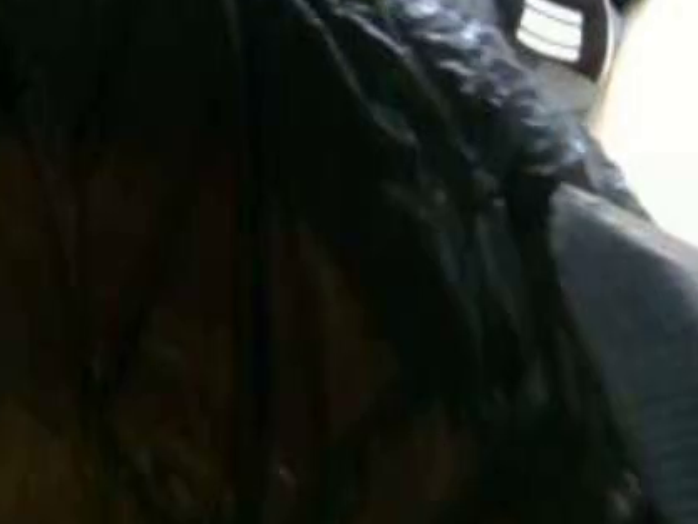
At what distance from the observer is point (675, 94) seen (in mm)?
1040

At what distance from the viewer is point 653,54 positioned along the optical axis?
106.7 centimetres

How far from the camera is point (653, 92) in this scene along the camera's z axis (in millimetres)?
1065

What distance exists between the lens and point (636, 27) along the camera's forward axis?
1085 millimetres
